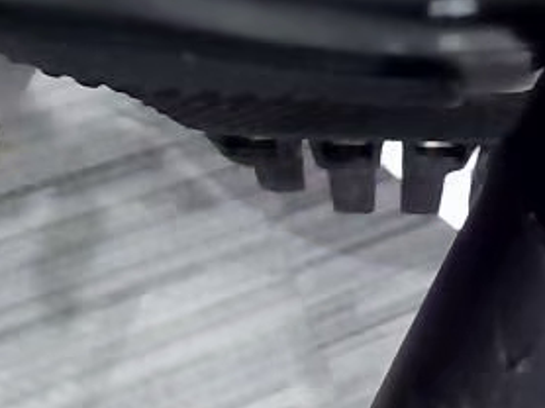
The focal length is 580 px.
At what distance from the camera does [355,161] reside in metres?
0.126

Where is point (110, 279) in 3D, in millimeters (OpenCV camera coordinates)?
(-171, 86, 705)

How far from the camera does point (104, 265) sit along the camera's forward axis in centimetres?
70.0

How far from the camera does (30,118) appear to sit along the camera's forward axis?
0.653 m

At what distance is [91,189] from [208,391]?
0.898 ft

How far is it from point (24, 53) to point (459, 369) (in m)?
0.054

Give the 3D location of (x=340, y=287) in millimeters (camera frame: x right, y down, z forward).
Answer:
(82, 103, 736)

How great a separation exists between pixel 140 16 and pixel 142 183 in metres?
0.638

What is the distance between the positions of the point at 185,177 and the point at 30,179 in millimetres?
142

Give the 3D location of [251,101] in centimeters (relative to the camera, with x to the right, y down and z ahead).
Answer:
(-0.2, -1.2, 7.4)

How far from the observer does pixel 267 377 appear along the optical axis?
0.758 m

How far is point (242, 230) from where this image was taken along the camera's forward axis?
706 mm

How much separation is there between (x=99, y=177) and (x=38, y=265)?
0.114m

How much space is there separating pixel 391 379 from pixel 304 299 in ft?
2.218

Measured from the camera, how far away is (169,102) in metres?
0.081

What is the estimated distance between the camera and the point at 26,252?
0.686 meters

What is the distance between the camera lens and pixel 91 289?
0.705 metres

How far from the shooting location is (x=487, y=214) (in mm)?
62
